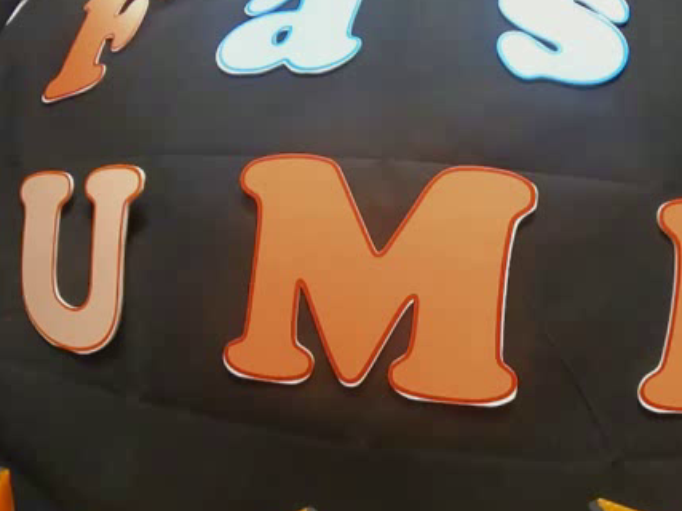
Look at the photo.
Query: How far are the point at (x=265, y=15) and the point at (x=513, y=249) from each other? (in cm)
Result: 52.6 centimetres
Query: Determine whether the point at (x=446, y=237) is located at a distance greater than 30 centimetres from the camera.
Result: yes
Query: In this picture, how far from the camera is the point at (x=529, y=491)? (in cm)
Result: 52.7 centimetres
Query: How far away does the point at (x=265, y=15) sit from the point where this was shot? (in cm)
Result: 68.6 centimetres
